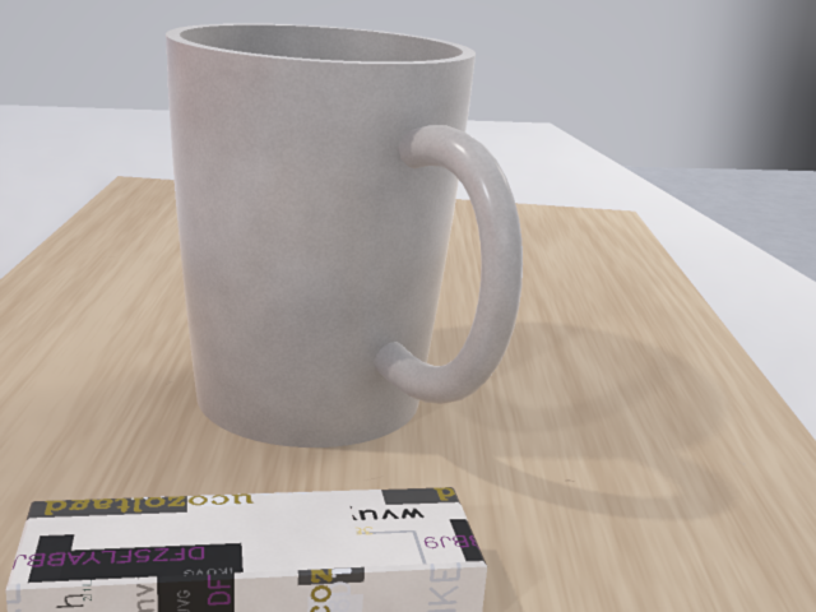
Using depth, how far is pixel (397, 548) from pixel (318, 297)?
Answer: 7.8cm
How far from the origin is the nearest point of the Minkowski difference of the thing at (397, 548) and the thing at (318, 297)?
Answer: 2.7cm
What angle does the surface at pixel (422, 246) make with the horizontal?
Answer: 85°
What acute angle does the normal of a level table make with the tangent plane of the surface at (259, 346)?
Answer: 5°
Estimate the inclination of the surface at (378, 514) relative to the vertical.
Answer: 90°
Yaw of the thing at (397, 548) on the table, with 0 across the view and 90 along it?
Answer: 10°
